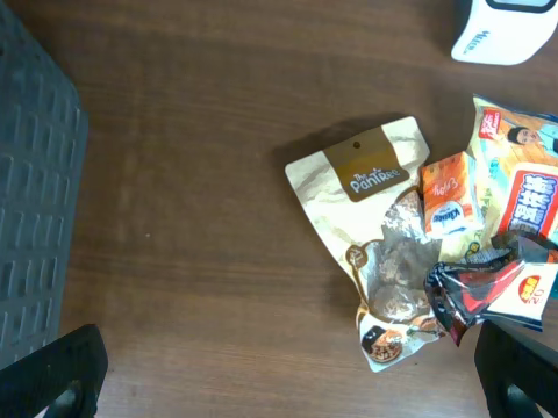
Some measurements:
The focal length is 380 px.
Please report the distance between the lens and the spot at 427,366. Tell me briefly. About 0.386 m.
For this image, determine the depth of the spot at 371,352. Tell me briefly. 0.350 m or so.
From the camera, how far is the spot at 156,341? Answer in a sentence. The spot at 156,341 sits about 0.387 m away.
If I'm looking through this camera, how far away is the spot at 66,204? Answer in a sentence. I'd estimate 0.376 m.
